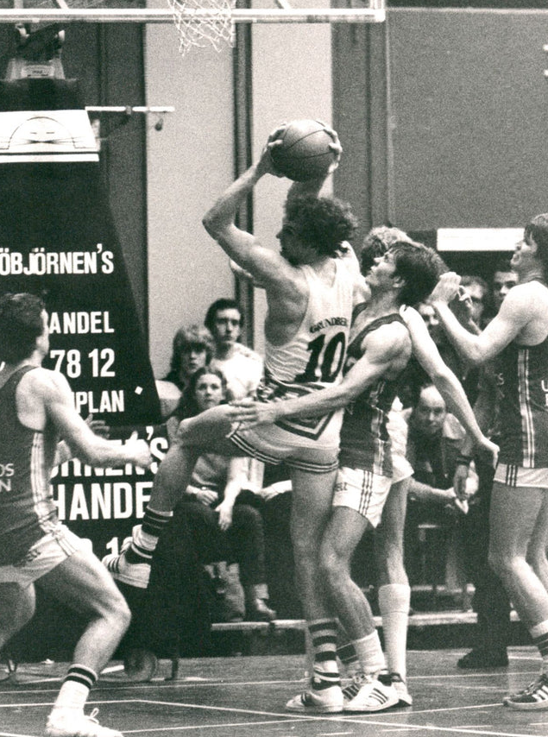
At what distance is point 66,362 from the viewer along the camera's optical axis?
9.63 meters

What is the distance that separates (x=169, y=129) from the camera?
12.4 meters

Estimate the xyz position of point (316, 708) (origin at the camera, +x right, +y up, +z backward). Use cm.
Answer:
(18, -148, -887)

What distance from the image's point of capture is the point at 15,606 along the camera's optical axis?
8.04 m

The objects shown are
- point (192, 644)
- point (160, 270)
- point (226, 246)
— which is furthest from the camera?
point (160, 270)

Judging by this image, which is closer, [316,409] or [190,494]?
[316,409]

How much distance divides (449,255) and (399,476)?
3.76m

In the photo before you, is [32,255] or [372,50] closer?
[32,255]

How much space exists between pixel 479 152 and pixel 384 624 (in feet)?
9.05

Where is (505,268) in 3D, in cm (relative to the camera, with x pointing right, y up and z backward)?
(129, 55, -1134)

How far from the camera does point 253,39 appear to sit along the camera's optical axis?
11734mm

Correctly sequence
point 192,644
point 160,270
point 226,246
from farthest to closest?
point 160,270, point 192,644, point 226,246

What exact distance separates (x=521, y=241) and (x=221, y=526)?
2.31 metres

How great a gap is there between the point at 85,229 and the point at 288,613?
8.08ft

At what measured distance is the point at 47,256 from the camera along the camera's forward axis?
963cm

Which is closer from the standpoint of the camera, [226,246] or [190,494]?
[226,246]

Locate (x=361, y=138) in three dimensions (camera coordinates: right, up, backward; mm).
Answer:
(498, 1315, -11628)

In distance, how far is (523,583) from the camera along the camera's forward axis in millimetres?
8950

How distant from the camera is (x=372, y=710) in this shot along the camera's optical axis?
8.85 m

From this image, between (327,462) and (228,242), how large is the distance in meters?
1.10

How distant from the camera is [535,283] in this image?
29.8 ft

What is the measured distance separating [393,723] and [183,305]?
4167 mm

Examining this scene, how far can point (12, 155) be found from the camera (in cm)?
967
